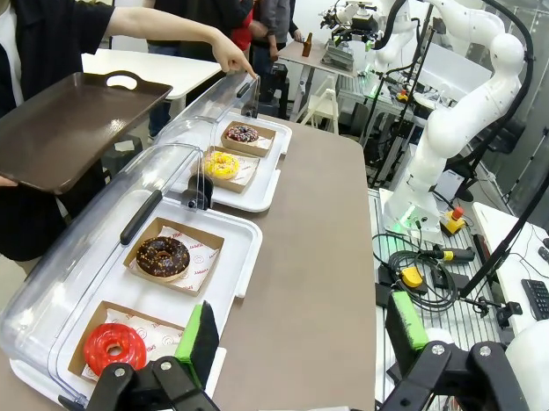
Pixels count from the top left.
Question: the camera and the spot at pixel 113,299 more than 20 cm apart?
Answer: yes

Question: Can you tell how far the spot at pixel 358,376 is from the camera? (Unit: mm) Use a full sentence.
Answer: Seen from the camera, the spot at pixel 358,376 lies at a depth of 450 mm.

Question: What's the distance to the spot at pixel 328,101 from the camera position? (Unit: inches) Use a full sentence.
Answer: The estimated depth of the spot at pixel 328,101 from the camera is 80.1 in.

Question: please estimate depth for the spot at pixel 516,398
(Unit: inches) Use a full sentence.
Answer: Seen from the camera, the spot at pixel 516,398 lies at a depth of 2.5 in.

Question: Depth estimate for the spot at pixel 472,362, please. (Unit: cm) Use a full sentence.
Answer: In camera coordinates, the spot at pixel 472,362 has a depth of 8.7 cm.

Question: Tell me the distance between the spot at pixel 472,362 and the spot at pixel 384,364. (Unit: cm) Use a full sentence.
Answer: The straight-line distance between the spot at pixel 472,362 and the spot at pixel 384,364 is 64.0 cm.

